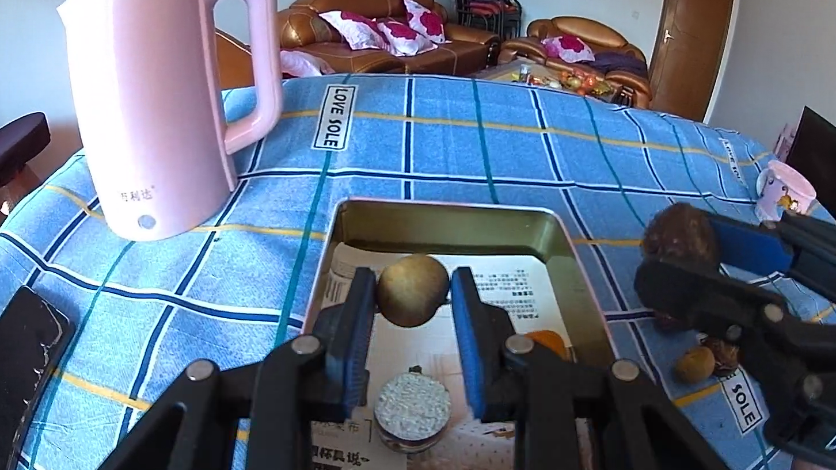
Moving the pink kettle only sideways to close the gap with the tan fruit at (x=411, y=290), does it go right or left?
right

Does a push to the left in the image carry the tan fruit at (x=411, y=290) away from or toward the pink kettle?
toward

